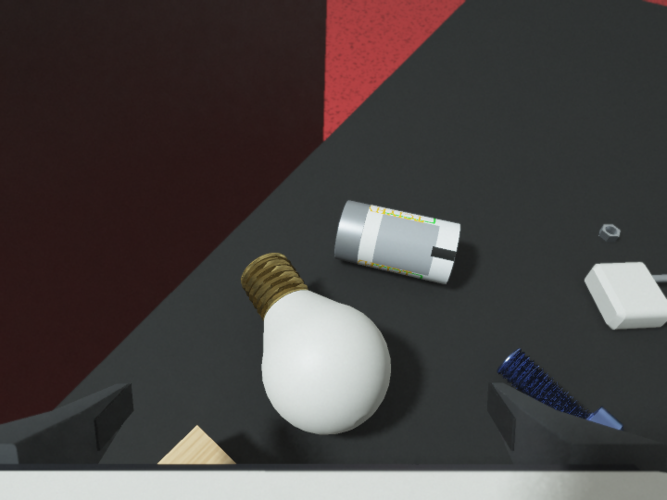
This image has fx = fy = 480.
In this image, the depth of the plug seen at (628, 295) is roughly 241 millimetres.
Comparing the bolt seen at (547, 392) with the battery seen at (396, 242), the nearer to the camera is the bolt.
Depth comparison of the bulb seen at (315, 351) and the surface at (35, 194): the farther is the surface at (35, 194).
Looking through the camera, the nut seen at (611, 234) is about 284 millimetres away.
